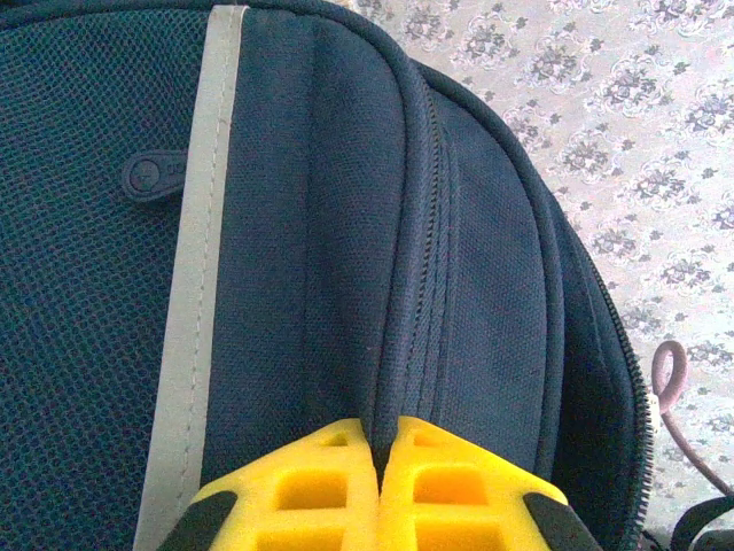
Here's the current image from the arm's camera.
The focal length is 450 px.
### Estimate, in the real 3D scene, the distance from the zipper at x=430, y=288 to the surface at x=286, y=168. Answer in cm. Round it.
5cm

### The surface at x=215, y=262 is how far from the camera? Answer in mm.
100mm

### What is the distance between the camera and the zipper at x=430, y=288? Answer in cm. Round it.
9cm

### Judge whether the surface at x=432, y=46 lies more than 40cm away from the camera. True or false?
True

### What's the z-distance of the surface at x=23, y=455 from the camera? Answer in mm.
95mm

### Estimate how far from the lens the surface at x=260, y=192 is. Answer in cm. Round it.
11cm

